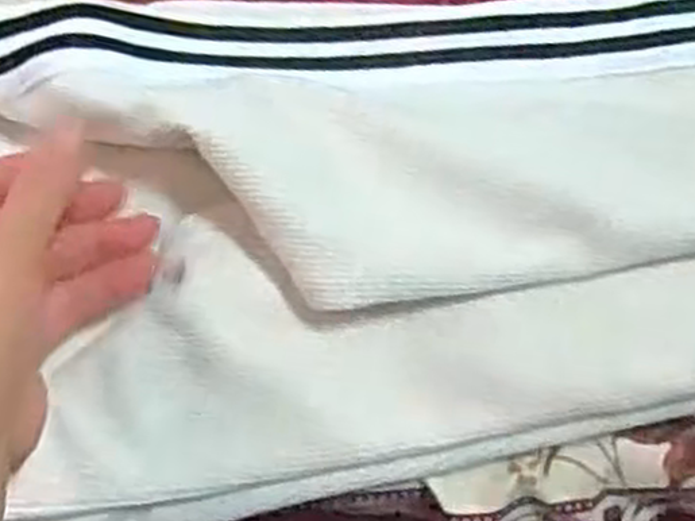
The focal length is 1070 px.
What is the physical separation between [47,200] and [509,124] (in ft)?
0.626

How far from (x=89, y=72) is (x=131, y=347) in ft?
0.376

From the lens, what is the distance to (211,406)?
445 mm

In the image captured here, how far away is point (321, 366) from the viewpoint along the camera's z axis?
44.7 centimetres

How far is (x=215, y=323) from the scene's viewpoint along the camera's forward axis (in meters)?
0.445

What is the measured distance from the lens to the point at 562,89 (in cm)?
47.0

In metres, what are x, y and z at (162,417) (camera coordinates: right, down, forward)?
(-0.072, 0.062, 0.446)

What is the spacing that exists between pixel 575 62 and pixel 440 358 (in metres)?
0.148

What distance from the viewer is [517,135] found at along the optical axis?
45.9 centimetres

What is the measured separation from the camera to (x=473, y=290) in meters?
0.442

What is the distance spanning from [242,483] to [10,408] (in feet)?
0.335

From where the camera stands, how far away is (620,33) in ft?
1.562

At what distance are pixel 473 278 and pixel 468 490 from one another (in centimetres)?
8.7

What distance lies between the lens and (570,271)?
1.445 ft

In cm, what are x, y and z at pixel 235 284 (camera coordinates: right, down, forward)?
(-4.4, 0.9, 44.6)

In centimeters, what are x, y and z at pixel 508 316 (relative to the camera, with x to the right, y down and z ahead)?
(6.7, 2.3, 44.2)

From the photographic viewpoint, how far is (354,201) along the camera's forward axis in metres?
0.442

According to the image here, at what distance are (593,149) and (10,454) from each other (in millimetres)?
257
